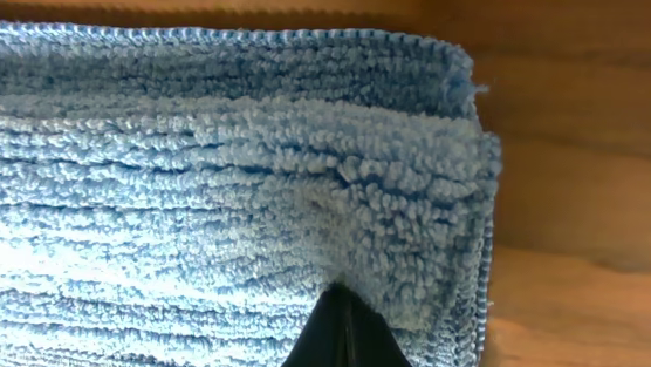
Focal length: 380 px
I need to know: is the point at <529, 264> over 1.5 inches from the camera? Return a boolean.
true
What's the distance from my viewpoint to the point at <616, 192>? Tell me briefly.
Approximately 2.8 inches.
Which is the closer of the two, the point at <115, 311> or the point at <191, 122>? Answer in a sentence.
The point at <191, 122> is nearer.
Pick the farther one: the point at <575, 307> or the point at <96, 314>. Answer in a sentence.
The point at <96, 314> is the more distant one.
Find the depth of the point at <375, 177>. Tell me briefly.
2.9 inches from the camera.
